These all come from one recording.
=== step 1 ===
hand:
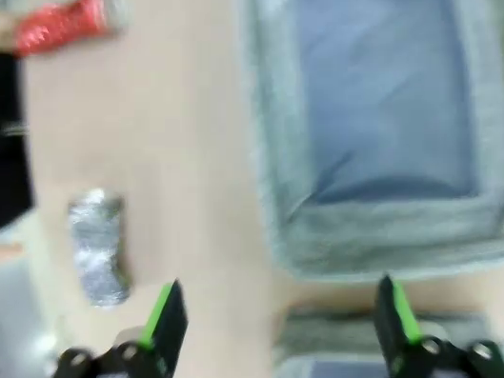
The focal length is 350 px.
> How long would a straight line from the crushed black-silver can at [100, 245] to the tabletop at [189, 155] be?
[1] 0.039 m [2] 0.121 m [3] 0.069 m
2
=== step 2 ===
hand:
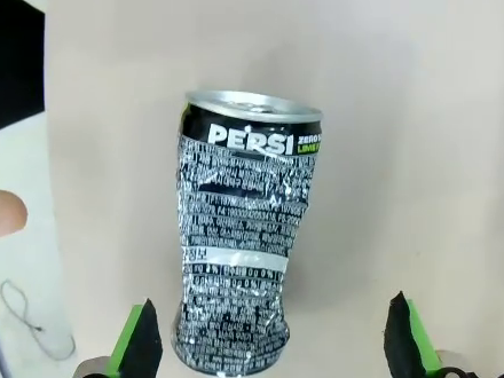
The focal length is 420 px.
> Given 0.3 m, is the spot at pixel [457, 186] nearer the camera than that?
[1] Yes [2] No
1
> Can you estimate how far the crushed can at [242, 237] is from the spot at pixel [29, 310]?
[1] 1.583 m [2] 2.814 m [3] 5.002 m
1
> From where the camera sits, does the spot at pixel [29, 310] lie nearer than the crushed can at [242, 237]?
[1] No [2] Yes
1
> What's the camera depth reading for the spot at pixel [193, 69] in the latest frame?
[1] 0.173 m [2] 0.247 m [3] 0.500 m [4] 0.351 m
1
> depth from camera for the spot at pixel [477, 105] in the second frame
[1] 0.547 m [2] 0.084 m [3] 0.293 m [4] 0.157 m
4
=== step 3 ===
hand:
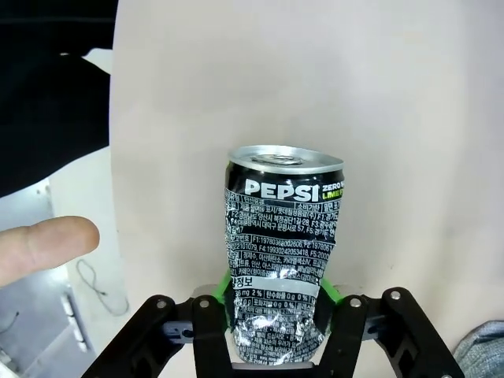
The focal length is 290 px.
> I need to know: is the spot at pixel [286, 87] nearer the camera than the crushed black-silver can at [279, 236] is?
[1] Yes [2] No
2
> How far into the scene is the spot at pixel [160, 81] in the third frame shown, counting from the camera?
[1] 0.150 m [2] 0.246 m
1
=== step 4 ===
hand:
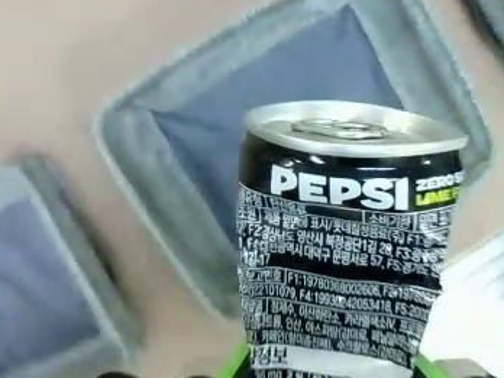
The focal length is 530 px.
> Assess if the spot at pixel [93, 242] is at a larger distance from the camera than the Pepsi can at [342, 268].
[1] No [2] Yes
2
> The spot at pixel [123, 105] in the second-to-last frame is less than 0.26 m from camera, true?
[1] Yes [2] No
1
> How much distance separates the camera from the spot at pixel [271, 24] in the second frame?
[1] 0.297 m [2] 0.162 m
2
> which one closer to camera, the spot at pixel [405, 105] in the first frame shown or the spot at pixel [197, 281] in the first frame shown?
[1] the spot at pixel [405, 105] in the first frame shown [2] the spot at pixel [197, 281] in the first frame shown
1
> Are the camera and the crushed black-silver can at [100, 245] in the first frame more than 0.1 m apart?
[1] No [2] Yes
2
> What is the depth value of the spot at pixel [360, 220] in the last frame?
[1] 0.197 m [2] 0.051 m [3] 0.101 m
3
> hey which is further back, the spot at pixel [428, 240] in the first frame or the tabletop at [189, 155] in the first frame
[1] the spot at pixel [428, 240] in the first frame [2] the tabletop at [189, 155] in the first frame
2
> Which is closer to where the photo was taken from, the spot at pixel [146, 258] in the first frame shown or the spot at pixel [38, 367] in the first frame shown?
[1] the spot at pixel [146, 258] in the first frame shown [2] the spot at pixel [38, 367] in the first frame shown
1
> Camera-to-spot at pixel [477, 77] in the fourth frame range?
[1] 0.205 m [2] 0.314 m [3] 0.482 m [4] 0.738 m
3
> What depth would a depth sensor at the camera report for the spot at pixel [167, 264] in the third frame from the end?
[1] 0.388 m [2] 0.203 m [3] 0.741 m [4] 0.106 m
2
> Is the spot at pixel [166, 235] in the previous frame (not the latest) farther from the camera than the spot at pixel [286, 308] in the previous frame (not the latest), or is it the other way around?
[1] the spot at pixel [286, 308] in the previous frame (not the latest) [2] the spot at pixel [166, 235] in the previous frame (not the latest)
2
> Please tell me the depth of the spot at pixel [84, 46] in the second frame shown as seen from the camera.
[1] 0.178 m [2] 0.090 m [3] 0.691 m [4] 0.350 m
1
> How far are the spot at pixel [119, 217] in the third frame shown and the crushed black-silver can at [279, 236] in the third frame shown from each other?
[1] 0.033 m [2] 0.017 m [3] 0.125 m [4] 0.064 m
3
